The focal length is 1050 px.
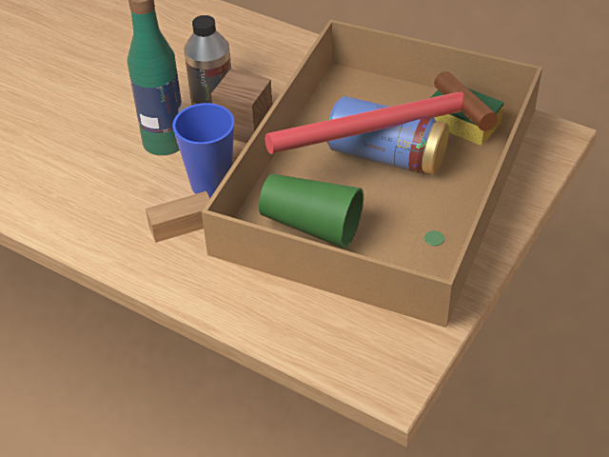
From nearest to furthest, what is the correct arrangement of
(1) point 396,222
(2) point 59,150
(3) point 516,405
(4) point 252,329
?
(4) point 252,329, (1) point 396,222, (2) point 59,150, (3) point 516,405

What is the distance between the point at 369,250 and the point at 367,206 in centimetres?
7.5

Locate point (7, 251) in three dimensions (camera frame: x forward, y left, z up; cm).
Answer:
(217.5, 61.8, -4.8)

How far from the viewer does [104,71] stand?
4.955 ft

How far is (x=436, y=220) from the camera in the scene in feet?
4.225

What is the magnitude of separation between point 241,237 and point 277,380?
6.72 inches

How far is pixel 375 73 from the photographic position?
148.6 centimetres

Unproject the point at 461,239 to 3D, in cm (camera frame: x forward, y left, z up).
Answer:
(126.5, -19.0, -1.3)

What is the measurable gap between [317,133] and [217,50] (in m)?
0.214

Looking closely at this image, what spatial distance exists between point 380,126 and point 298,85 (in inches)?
6.32

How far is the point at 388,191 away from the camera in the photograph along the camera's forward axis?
1324 mm

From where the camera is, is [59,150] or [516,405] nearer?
[59,150]

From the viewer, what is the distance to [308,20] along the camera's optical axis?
2.701 meters

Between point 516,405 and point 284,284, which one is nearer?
point 284,284

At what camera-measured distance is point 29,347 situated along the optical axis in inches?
78.85

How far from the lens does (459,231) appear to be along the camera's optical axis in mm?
1274

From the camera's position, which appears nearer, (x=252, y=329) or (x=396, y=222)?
(x=252, y=329)

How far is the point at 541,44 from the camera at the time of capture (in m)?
2.607

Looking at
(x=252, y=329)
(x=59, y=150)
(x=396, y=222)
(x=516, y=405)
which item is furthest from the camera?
(x=516, y=405)

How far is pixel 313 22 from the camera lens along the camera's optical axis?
8.840ft

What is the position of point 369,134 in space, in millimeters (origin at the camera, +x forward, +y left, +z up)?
(1312, -82, 117)

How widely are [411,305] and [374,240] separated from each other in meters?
0.123

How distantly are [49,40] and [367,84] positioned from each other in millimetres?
487
